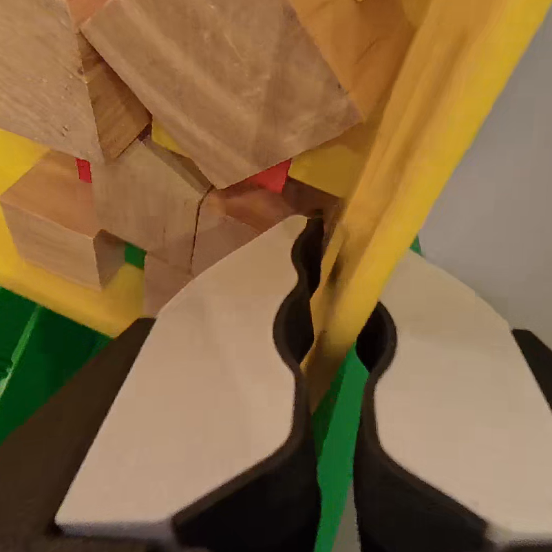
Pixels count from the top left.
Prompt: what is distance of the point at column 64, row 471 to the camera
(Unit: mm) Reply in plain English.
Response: Depth: 72 millimeters.

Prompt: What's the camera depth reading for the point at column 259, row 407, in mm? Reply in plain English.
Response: The depth is 79 millimeters.

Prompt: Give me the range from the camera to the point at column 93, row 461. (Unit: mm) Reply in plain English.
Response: It's roughly 73 millimeters from the lens.

